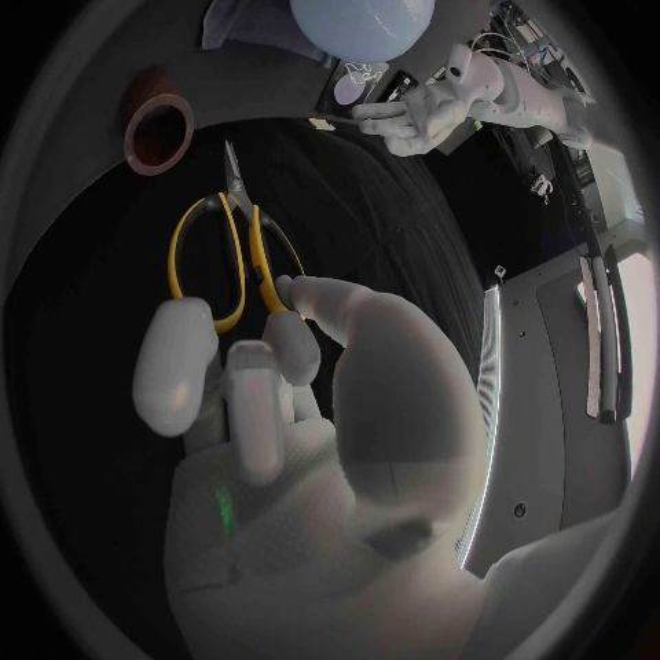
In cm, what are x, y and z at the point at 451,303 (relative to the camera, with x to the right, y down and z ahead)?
(91.3, -14.6, 115.3)

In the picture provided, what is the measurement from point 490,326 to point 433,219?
104.8 cm

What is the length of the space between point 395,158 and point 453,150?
100.3 cm

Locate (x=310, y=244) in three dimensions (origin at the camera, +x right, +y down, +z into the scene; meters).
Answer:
(-0.056, -0.247, 0.649)

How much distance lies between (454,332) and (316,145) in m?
1.27

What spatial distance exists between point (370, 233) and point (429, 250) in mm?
603

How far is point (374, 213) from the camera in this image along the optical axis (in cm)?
91.1

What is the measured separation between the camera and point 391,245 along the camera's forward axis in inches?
36.13

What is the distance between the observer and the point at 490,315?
1522mm

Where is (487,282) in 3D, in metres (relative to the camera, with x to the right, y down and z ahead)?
(2.049, -0.464, 1.785)

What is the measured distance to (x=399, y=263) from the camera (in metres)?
0.91

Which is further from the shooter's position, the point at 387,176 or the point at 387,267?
the point at 387,176

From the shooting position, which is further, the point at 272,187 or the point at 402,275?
the point at 402,275

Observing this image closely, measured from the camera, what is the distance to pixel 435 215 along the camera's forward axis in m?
1.42

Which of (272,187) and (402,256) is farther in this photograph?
(402,256)

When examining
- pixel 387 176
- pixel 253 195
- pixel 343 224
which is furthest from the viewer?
pixel 387 176

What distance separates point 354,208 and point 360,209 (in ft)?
0.16

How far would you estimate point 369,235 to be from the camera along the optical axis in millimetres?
840

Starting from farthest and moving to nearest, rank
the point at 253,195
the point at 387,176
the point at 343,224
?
the point at 387,176, the point at 343,224, the point at 253,195

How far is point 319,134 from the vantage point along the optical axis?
2.844 ft

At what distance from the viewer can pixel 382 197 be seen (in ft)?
3.30

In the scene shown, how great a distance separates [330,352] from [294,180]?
58.9 cm

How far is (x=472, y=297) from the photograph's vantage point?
146.0 centimetres
